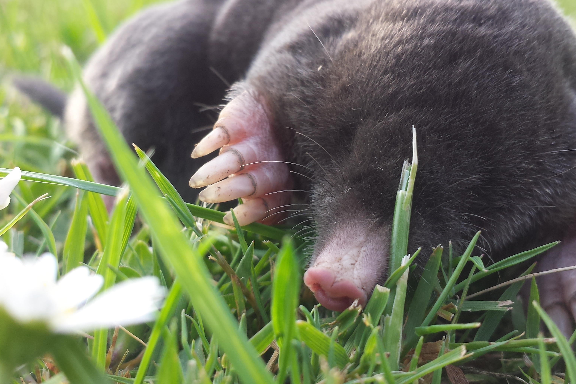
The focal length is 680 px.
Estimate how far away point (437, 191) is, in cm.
8.7
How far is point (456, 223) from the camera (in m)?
0.09
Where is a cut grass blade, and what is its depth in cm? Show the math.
Pixel: (404, 209)
Endpoints: (391, 272), (413, 125)
Apparent size = sqrt((413 - 391)**2 + (272 - 125)**2) = 149 px
Physical size ~ 1.7 cm
Distance = focal length * physical size / apparent size = 680 * 1.7 / 149 = 7.8 cm
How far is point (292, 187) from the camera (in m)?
0.10
